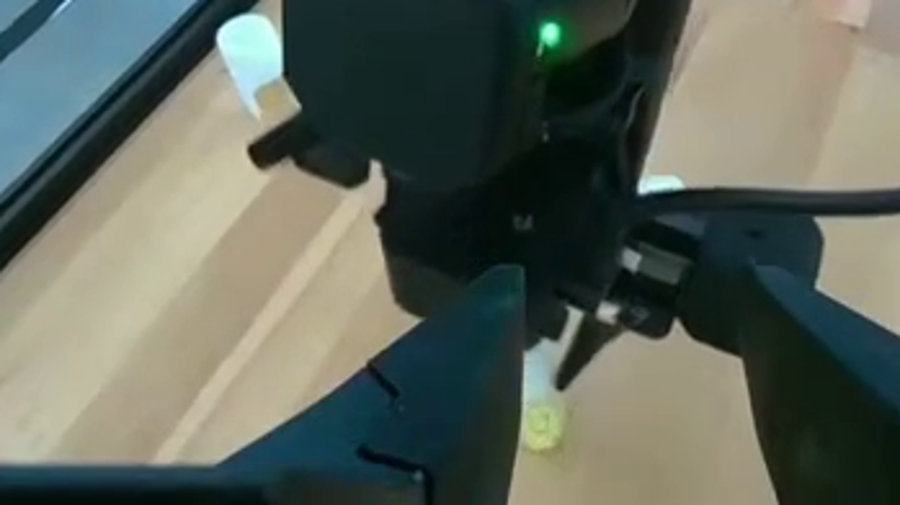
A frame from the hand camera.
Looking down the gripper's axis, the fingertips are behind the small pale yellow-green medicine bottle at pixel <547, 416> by 225 mm.
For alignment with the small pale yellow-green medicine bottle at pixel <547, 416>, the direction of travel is left.
